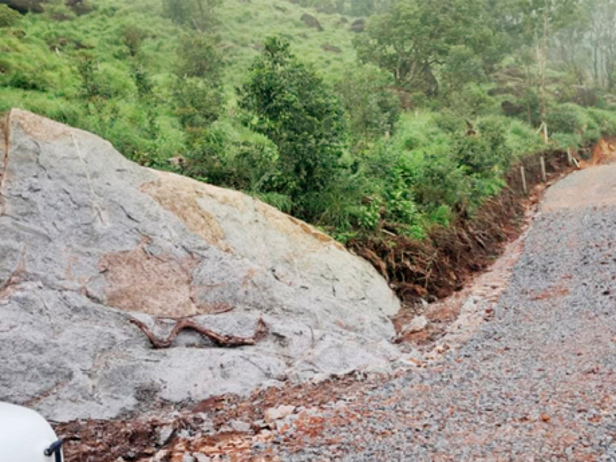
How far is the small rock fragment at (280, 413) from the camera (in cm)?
586.9
